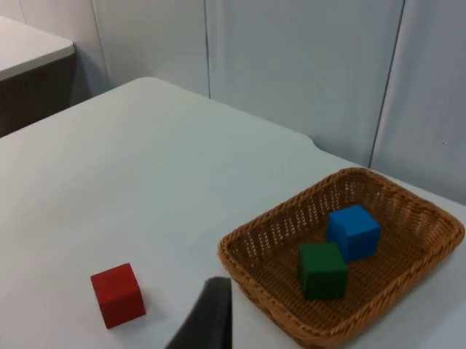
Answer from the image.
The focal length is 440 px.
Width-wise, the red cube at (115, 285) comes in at 4.9 centimetres.
